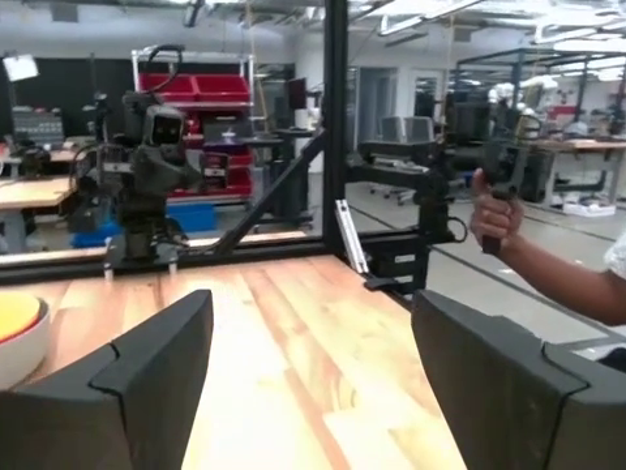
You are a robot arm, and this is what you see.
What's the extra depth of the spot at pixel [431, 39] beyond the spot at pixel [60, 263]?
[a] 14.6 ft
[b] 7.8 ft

a

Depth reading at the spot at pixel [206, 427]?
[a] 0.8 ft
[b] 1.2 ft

b

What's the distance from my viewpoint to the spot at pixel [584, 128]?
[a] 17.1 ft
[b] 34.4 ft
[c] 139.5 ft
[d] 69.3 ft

a

